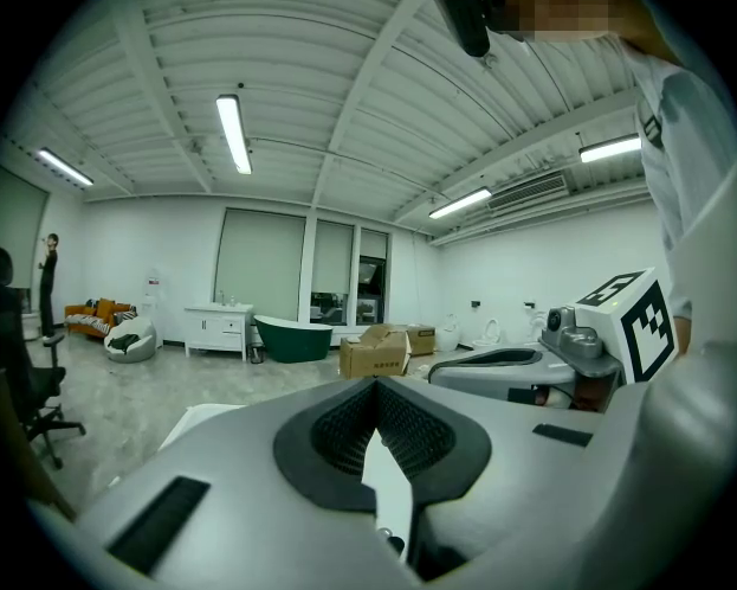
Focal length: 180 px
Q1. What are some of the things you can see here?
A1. There are cardboard boxes, an office chair, an orange sofa, a bathtub, a white cabinet and ceiling lights.

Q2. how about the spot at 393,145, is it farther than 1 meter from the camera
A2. Yes.

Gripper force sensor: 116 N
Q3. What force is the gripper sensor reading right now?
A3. 116 N

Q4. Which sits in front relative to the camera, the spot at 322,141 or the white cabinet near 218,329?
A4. spot at 322,141

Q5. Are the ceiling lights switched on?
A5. Yes, they're on.

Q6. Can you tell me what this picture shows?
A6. It's a fisheye view past a grey gripper into a large white-walled room with scattered furniture, bathroom fixtures and a couple of people.

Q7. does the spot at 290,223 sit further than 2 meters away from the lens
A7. Yes.

